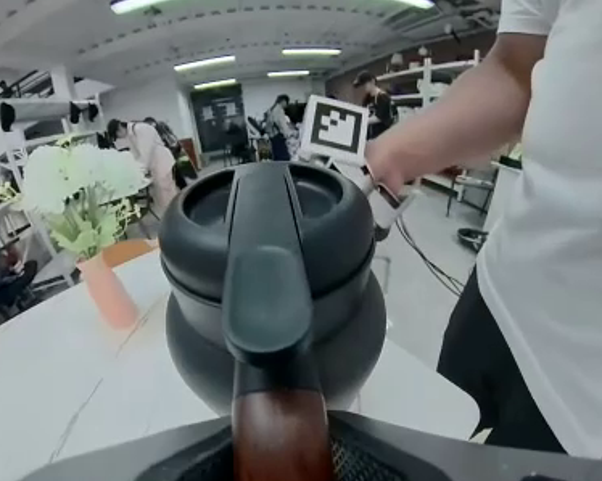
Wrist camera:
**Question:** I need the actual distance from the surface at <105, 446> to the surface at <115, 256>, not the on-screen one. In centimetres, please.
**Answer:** around 184 centimetres

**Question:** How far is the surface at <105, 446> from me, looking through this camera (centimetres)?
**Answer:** around 16 centimetres

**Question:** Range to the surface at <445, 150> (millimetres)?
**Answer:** around 266 millimetres

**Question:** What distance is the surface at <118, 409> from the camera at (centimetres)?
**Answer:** around 20 centimetres

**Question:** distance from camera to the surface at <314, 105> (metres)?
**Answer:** around 0.25 metres

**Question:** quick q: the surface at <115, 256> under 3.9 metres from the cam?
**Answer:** yes

